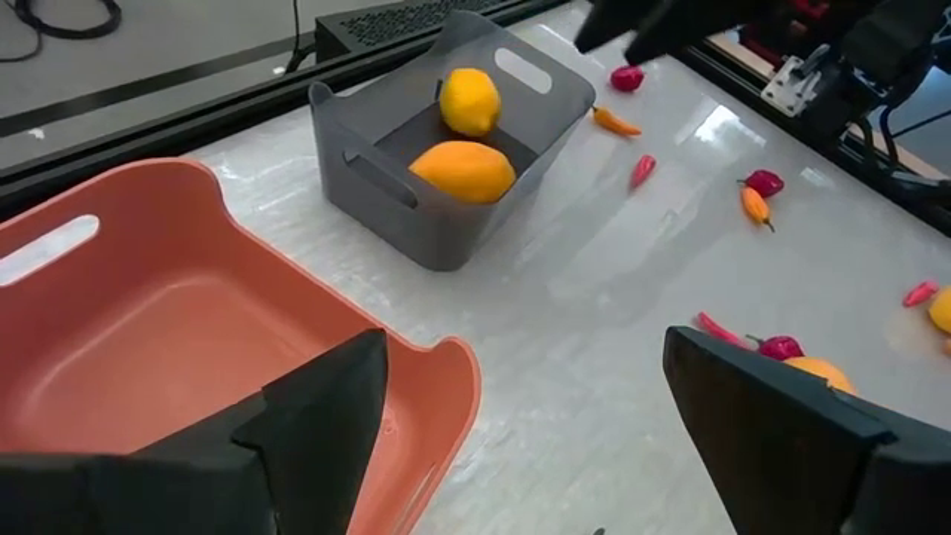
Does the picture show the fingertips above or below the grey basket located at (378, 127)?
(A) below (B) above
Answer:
A
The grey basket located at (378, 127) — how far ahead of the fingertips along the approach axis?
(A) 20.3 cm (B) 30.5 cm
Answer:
B
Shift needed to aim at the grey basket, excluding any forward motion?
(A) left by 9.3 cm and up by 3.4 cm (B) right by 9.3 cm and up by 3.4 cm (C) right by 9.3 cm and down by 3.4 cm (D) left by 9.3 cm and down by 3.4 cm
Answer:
A
